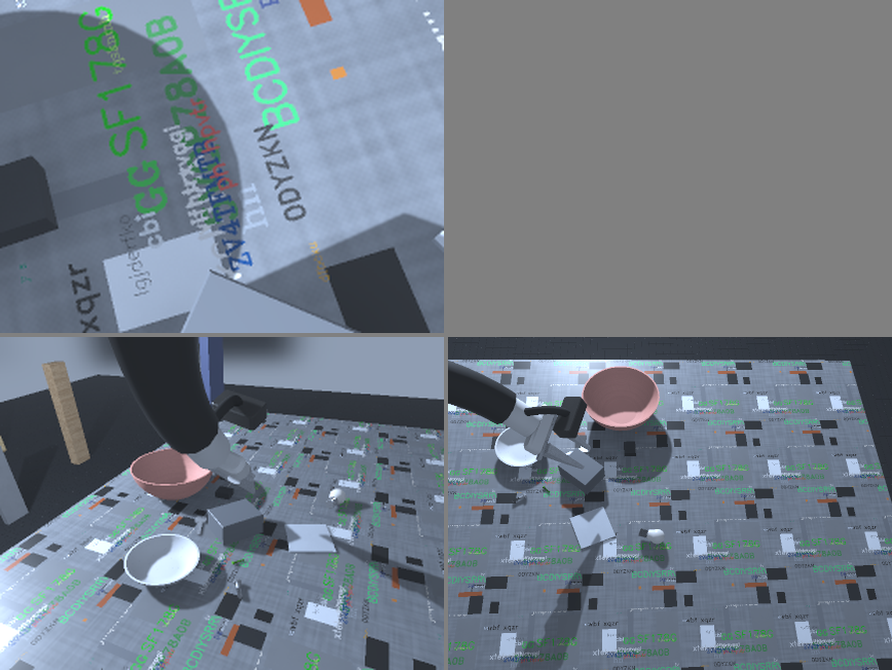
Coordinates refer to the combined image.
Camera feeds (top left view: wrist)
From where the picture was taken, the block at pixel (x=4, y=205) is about 195 mm away.
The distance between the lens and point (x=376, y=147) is 207 mm.
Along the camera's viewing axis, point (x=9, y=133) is 221 mm out.
